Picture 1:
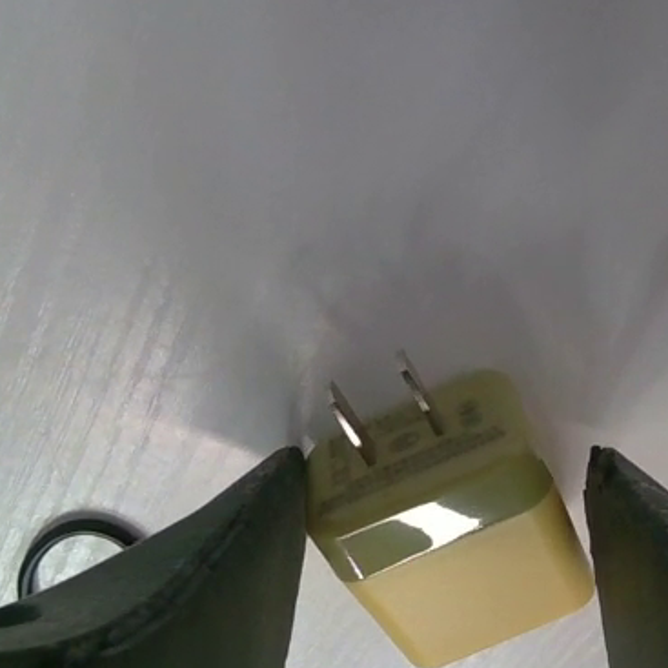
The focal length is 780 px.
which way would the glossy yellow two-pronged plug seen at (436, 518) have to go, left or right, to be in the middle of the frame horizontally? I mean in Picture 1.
left
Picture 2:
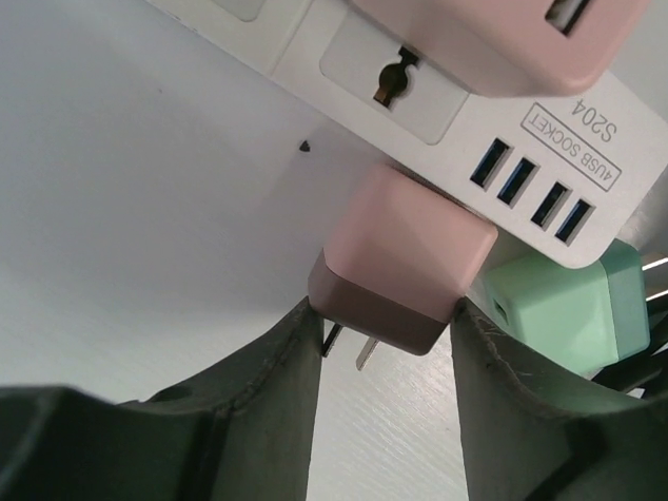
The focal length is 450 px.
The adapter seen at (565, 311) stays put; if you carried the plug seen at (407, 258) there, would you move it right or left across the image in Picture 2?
right
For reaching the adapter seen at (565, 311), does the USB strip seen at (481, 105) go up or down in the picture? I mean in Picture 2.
down
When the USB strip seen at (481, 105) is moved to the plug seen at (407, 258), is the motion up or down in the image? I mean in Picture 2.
down
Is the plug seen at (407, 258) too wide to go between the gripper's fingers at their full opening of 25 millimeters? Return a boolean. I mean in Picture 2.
true
